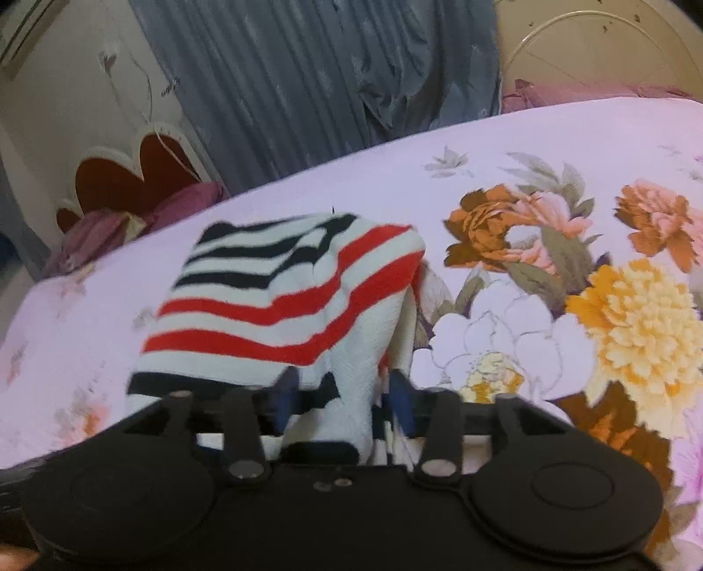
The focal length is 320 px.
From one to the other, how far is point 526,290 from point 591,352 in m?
0.07

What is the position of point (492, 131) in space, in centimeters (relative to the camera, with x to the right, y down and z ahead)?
(19.3, -21.7, 35.4)

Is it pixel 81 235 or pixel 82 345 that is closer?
pixel 82 345

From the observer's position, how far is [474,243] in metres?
0.25

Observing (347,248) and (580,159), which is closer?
(347,248)

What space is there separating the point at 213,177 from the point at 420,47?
1.18 metres

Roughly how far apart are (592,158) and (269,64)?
1.33 m

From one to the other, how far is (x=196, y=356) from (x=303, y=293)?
3.39 inches

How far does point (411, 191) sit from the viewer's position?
328mm

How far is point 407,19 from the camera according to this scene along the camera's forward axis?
865 millimetres

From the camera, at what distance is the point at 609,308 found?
0.16 m

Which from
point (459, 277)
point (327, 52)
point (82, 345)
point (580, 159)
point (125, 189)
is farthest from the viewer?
point (125, 189)

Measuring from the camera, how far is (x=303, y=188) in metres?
0.42

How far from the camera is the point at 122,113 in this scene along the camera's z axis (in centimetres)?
126.9

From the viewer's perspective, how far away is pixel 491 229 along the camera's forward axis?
25.0cm

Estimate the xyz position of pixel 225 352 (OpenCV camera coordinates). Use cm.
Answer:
(-7.7, 3.5, 20.4)

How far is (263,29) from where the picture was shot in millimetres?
983

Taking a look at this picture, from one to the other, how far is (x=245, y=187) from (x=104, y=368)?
1.39 meters

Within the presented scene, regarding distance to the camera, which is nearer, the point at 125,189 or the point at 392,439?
the point at 392,439

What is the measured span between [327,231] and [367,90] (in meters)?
1.22

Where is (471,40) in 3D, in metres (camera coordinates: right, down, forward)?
(0.495, -1.001, 0.904)

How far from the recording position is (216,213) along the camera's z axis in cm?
48.9

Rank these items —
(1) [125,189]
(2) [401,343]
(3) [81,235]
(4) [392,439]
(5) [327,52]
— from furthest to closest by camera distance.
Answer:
(1) [125,189] > (3) [81,235] > (5) [327,52] > (2) [401,343] > (4) [392,439]
